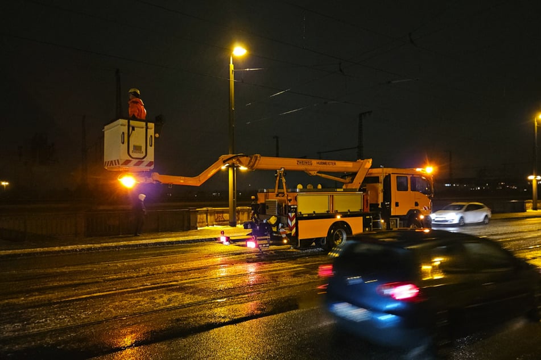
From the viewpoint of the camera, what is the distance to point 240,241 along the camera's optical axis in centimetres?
1521

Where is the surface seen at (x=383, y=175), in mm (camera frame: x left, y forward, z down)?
(-4155, 14336, -177)

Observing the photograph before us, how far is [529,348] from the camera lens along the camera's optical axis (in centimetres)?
446

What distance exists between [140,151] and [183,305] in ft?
16.3

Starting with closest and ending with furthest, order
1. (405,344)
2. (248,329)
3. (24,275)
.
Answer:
1. (405,344)
2. (248,329)
3. (24,275)

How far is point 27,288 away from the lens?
25.7 ft

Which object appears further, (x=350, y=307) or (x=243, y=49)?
(x=243, y=49)

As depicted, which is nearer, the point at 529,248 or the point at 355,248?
the point at 355,248

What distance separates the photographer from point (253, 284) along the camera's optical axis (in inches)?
314

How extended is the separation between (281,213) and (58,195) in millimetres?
58720

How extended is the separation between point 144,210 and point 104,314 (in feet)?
35.4

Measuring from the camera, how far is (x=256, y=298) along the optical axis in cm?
693

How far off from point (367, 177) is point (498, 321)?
9.98m

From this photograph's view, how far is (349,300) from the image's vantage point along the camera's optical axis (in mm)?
4918

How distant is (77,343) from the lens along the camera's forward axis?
4.84 metres

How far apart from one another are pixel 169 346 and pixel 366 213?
9701 millimetres

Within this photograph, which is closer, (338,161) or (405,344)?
(405,344)

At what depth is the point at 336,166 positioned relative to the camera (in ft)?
46.6

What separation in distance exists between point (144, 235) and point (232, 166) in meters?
6.09

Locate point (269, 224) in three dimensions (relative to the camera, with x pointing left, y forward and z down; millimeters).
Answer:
(18, 12172, 1374)

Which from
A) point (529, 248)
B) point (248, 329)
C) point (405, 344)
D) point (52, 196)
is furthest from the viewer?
point (52, 196)

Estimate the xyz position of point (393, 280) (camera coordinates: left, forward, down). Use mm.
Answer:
(-1437, 4547, 1175)

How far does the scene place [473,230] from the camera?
61.5 ft
